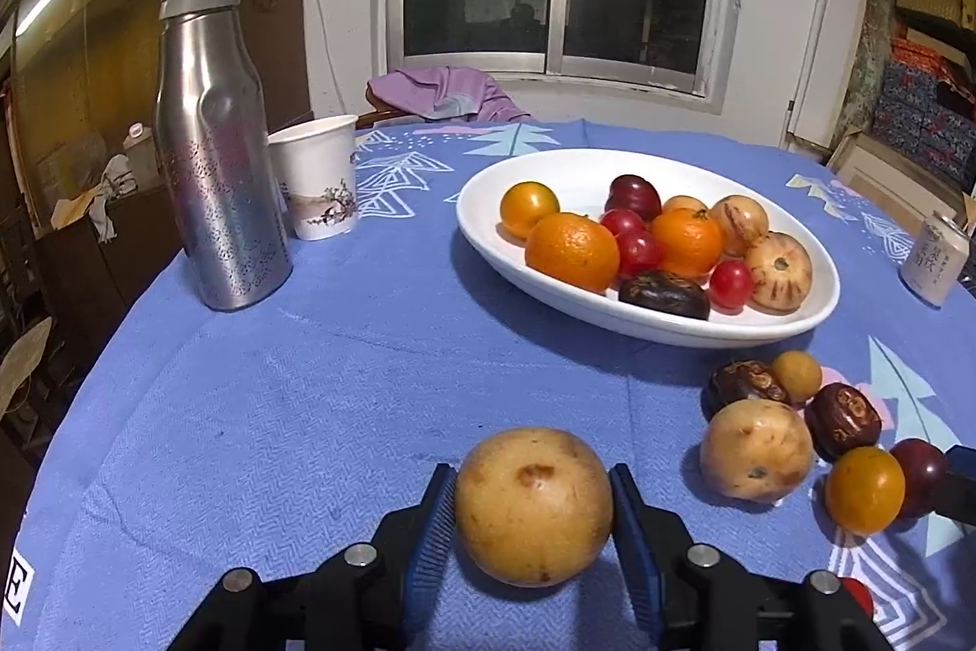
Prompt: Is a rightward move in the image the correct choice for getting from the round tan fruit at (535,496) to the paper cup at (309,156)?
[a] no
[b] yes
Response: [a]

Prompt: Looking at this photo directly, which side of the picture is the paper cup at (309,156) on, left or right?
[a] left
[b] right
Response: [a]

Prompt: If this image loads line by line from the top down, which of the round tan fruit at (535,496) or the paper cup at (309,156) appears on screen first?
[a] the round tan fruit
[b] the paper cup
Response: [b]

Prompt: Picture a shutter sliding down over the image from the top. Which gets covered first: the round tan fruit at (535,496) or the paper cup at (309,156)?
[a] the round tan fruit
[b] the paper cup
Response: [b]

Prompt: Applying a synthetic depth-of-field filter focused right near the lens, which would lose less detail, the round tan fruit at (535,496) or the paper cup at (309,156)?
[a] the round tan fruit
[b] the paper cup
Response: [a]

